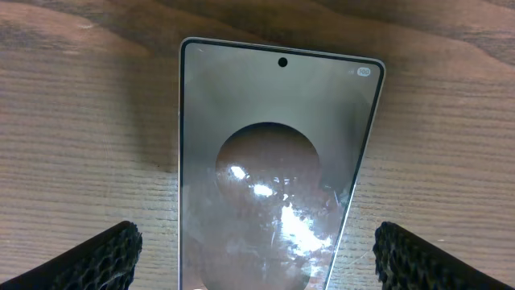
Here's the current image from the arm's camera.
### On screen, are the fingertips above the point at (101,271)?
Yes.

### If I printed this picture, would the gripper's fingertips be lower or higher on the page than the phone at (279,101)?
In the picture, the gripper's fingertips appear lower than the phone at (279,101).

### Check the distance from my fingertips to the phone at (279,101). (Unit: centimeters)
Distance is 5.1cm.

